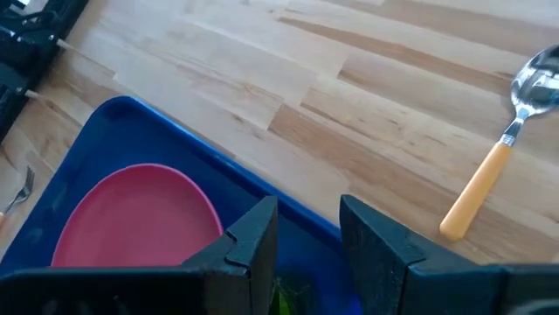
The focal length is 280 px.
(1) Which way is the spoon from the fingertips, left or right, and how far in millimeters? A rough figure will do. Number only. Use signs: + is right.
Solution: +211
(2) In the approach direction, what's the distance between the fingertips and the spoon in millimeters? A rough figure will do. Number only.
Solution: 160
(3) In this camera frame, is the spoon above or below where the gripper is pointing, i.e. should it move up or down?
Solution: up
